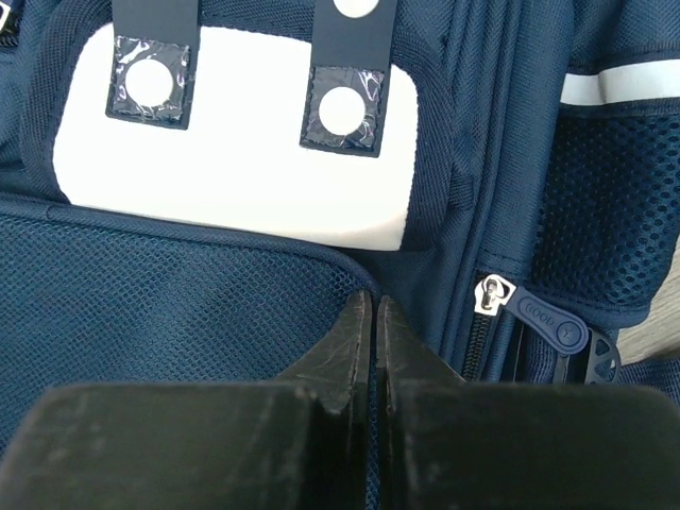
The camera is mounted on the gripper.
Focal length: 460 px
Tell me if point (406, 118) is beyond 8 centimeters from the camera.
a. No b. Yes
Answer: b. Yes
What's the distance to point (309, 371) from the camera position?
a. 4 centimeters b. 6 centimeters c. 9 centimeters
Answer: c. 9 centimeters
What is the distance between the camera and point (230, 344)?
a. 41 centimeters b. 24 centimeters c. 14 centimeters d. 69 centimeters
Answer: c. 14 centimeters
